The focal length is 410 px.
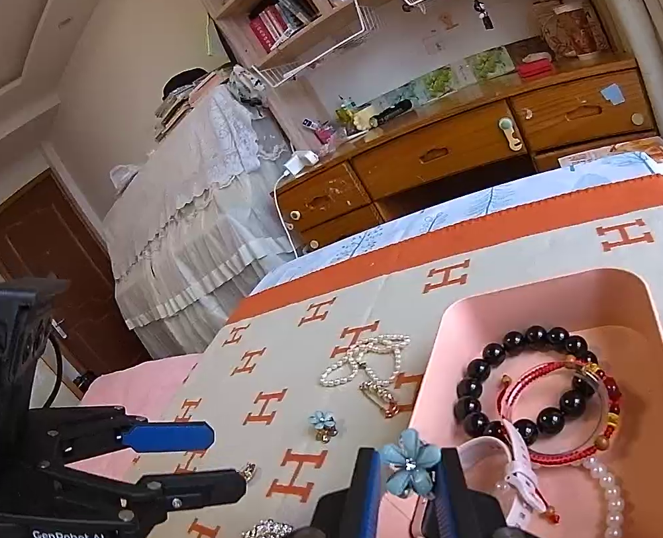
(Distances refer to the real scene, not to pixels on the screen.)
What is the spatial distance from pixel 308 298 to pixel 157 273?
1.571 m

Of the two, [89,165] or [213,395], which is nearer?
[213,395]

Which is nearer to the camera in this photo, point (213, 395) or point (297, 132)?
point (213, 395)

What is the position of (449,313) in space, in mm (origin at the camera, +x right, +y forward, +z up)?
(75, 249, -28)

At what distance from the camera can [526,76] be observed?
36.23 inches

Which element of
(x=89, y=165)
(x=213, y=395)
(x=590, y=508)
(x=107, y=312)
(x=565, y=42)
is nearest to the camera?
(x=590, y=508)

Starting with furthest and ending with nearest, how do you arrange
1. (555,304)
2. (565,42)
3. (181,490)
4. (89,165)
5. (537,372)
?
(89,165) > (565,42) > (555,304) > (537,372) > (181,490)

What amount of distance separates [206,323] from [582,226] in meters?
1.728

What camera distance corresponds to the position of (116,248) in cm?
227.6

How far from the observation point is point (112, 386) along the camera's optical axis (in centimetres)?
146.8

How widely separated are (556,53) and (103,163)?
2.873 m

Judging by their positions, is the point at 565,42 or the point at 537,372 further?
the point at 565,42

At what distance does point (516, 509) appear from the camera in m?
0.126

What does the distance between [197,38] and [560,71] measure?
1.700 meters

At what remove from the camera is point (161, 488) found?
0.153m

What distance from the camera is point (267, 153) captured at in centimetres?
152.0

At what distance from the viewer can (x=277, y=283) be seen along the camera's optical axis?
68.4cm

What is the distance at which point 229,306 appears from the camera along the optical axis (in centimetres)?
172.1

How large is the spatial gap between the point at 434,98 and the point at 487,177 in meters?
0.591

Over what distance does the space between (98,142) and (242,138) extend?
1.827 meters

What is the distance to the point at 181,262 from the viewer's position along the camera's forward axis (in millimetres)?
1722

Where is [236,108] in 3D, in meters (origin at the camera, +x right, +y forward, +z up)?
(-0.376, 1.442, 0.622)

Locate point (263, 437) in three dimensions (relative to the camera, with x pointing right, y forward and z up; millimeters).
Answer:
(-64, 334, -145)
